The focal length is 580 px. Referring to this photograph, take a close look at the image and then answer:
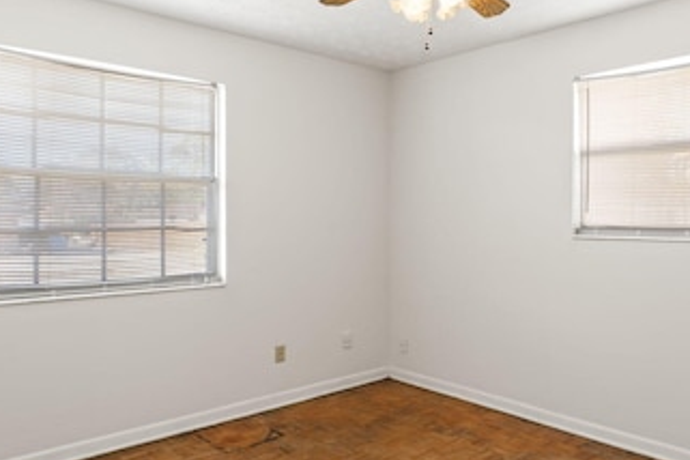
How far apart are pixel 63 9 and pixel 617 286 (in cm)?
334

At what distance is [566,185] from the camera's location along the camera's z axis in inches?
134

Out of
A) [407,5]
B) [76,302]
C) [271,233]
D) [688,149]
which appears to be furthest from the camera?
[271,233]

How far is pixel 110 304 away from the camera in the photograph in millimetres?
3548

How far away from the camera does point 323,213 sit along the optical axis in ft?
14.3

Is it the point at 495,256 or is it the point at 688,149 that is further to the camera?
the point at 495,256

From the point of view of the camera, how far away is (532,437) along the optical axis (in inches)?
132

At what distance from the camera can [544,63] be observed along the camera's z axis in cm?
349

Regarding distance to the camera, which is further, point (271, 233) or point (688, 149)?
point (271, 233)

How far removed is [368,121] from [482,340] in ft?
6.24

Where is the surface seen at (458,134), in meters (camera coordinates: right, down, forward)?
(0.84, -0.69, 4.10)

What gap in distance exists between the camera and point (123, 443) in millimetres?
3586

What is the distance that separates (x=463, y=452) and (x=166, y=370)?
1.81 metres

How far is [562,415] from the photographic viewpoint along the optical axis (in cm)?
344

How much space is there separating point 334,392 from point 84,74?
260 cm

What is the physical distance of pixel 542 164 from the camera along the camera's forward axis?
3.53m

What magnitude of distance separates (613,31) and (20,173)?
128 inches

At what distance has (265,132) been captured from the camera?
13.4ft

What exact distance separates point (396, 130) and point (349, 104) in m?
0.44

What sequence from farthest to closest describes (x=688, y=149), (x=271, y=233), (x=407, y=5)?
1. (x=271, y=233)
2. (x=688, y=149)
3. (x=407, y=5)

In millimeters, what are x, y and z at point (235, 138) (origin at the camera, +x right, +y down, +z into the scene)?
(-661, -596, 3951)

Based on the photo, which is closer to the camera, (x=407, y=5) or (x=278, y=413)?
(x=407, y=5)

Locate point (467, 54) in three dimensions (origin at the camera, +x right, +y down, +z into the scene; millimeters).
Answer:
(891, -1249, 4031)
